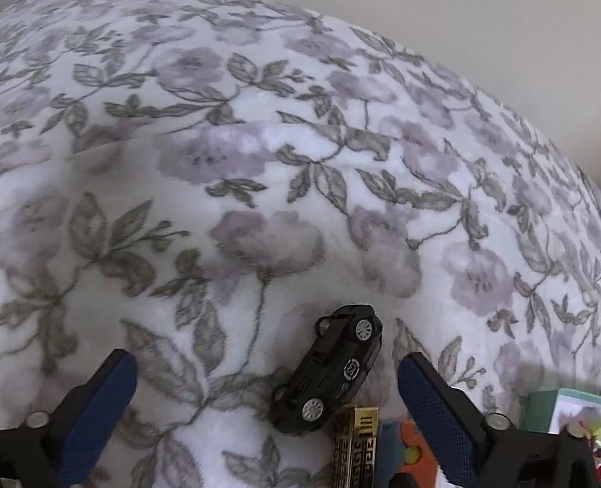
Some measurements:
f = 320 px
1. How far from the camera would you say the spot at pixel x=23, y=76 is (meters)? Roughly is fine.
approximately 0.20 m
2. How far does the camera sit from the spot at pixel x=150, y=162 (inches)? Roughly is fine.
approximately 7 in
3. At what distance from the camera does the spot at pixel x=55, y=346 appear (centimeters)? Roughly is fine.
approximately 13 cm
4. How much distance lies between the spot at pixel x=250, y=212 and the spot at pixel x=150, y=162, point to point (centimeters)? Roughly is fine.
approximately 7 cm
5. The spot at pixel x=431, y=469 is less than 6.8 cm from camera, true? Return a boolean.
false
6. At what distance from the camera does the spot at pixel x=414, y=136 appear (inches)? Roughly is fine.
approximately 10 in
